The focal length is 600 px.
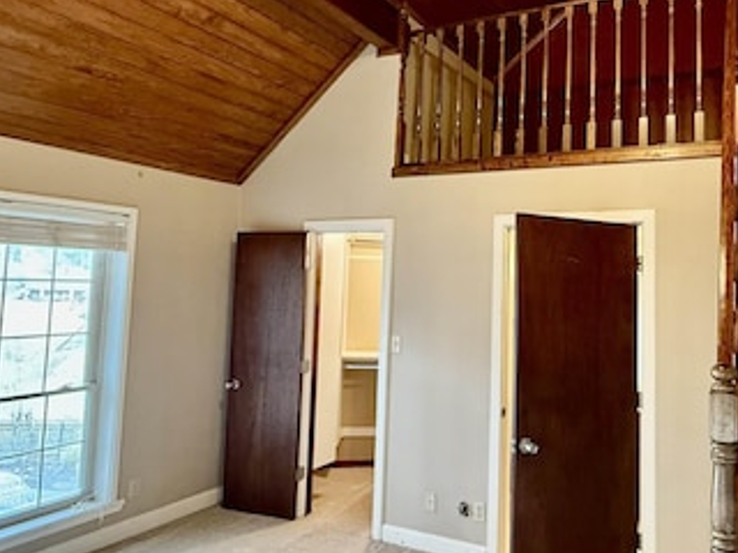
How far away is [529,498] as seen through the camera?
2.93m

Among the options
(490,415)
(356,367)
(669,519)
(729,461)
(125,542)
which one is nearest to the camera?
(729,461)

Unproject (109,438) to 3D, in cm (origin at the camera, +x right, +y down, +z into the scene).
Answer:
(-160, 104, 442)

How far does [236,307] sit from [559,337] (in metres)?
2.77

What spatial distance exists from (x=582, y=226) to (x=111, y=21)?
268 centimetres

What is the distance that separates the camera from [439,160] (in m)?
4.11

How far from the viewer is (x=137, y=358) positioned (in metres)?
4.53

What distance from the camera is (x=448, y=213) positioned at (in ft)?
12.8

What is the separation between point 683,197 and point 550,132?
2159 mm

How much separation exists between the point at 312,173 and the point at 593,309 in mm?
2444

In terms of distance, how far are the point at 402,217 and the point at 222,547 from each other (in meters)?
2.39

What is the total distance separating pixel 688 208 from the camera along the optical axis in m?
3.00

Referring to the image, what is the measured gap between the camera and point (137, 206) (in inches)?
176

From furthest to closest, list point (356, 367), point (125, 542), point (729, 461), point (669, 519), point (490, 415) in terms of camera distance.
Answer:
point (356, 367) > point (125, 542) > point (490, 415) > point (669, 519) > point (729, 461)

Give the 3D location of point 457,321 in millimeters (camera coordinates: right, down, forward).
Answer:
(601, 286, 3854)

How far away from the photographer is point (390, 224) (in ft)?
13.7

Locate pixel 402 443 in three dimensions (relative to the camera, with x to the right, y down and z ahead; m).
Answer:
(0.26, 1.09, 4.05)

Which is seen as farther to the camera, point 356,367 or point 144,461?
point 356,367

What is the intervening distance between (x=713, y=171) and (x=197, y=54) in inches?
121

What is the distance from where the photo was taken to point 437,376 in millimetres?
3932

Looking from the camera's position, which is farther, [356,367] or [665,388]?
[356,367]

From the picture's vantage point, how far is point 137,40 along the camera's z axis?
355cm
